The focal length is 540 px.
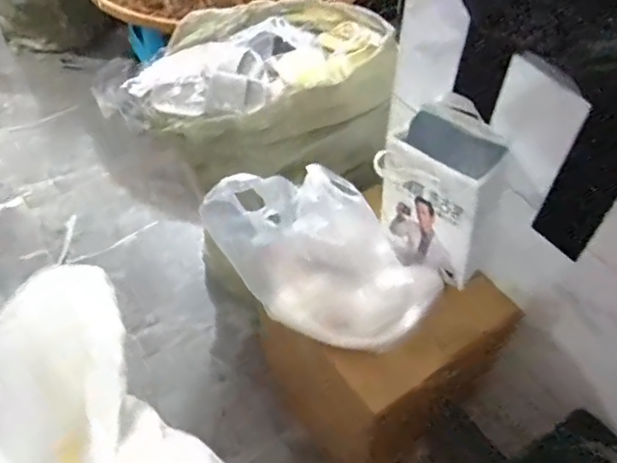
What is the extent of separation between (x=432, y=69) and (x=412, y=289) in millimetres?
454

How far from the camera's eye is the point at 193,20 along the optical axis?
63.67 inches

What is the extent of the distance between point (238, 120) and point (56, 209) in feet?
4.181

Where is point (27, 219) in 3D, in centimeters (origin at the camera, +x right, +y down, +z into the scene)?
(-112.0, -4.6, 215.1)

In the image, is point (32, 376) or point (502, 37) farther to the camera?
point (502, 37)

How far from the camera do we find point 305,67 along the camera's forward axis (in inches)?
58.75

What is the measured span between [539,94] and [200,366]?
127.9 centimetres

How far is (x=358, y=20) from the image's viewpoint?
5.566 ft

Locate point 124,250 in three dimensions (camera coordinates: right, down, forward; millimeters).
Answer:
(-725, 76, 2123)

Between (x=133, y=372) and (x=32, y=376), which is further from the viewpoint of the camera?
(x=133, y=372)

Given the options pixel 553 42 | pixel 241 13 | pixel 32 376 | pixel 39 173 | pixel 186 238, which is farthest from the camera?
pixel 39 173

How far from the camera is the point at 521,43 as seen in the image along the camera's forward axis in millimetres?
843

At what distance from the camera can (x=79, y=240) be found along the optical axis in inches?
78.67

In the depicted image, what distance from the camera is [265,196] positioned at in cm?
102.2

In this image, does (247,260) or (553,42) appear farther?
(247,260)

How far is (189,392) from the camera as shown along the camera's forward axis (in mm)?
1690

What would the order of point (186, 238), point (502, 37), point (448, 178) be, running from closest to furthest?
1. point (502, 37)
2. point (448, 178)
3. point (186, 238)

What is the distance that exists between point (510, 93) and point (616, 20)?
0.283 m

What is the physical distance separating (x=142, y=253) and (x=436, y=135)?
1359 millimetres

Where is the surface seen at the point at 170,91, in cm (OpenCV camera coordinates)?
(-34.8, -35.2, 136.0)

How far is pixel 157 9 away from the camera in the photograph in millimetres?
2349

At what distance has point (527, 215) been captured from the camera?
106.9 centimetres

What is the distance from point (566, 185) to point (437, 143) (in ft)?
1.087
